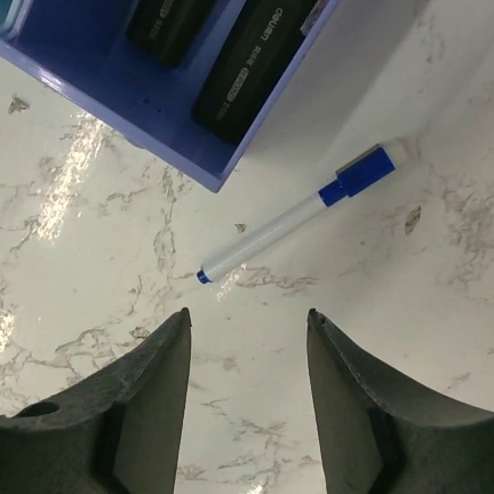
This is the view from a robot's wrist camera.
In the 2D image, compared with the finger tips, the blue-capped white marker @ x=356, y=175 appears higher.
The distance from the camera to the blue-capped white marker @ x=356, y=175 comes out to 19 cm.
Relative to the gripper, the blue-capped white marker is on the right.
